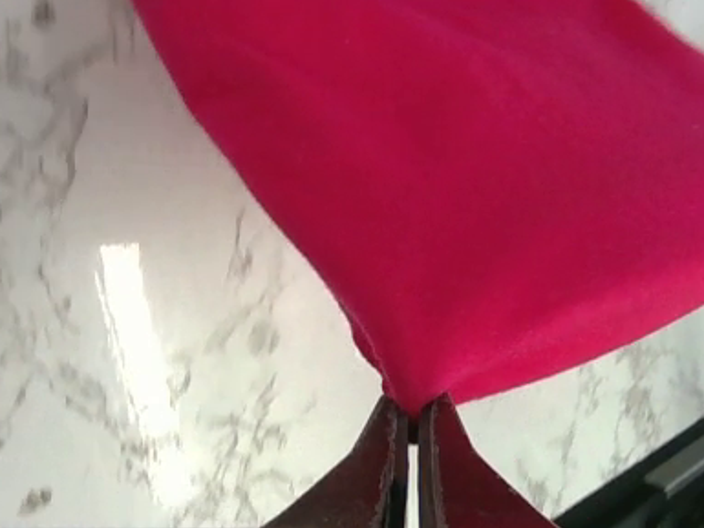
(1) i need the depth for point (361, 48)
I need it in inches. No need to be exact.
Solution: 9in.
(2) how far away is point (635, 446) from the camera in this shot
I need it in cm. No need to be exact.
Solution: About 45cm from the camera.
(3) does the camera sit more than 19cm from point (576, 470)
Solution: Yes.
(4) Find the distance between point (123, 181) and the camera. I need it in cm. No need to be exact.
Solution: I'd say 24cm.
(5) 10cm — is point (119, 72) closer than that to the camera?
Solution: No.
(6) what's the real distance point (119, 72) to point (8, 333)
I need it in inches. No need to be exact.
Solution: That's roughly 3in.
